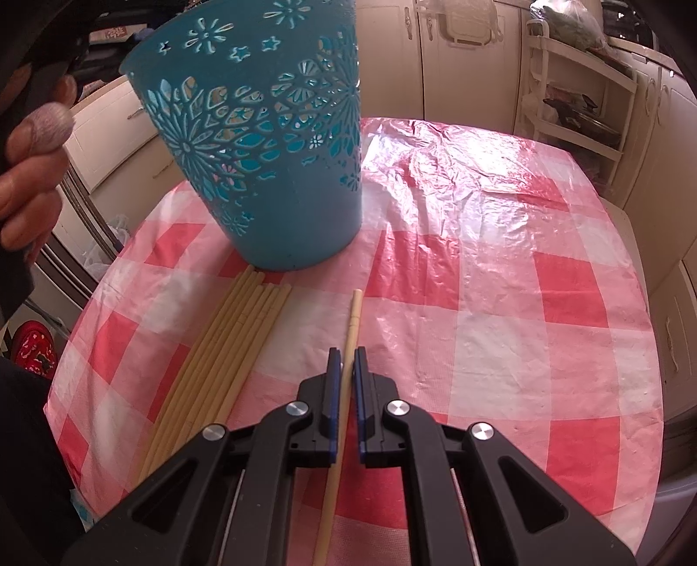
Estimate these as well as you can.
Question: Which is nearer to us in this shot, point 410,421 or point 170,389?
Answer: point 410,421

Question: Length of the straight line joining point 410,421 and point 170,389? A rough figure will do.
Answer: About 14 cm.

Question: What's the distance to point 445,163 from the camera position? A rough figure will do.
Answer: Looks like 22 cm.

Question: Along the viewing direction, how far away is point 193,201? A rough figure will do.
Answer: 25 cm or so.

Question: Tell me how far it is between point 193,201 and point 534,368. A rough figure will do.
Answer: That's roughly 34 cm.

